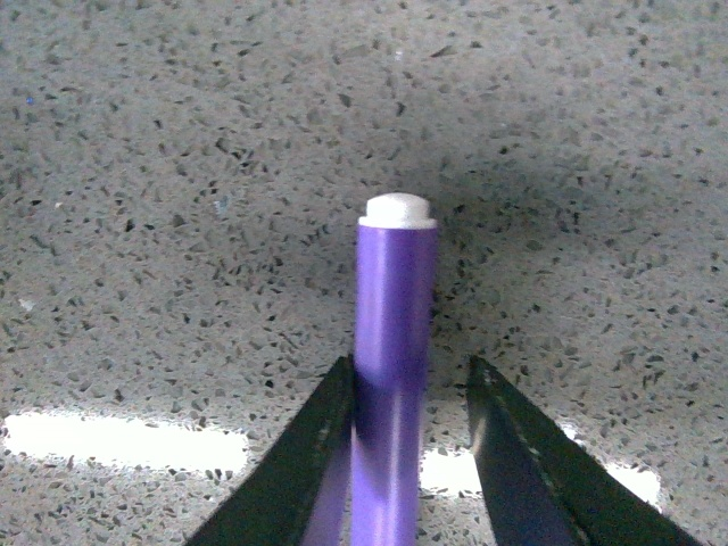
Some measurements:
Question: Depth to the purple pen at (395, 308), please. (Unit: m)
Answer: approximately 0.085 meters

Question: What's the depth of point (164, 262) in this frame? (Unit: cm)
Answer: approximately 10.2 centimeters

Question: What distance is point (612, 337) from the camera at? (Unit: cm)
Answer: approximately 10.3 centimeters

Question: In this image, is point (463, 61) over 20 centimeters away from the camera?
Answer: no

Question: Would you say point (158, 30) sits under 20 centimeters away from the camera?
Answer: yes

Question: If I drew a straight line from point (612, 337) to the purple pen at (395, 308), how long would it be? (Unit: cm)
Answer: approximately 5.5 centimeters

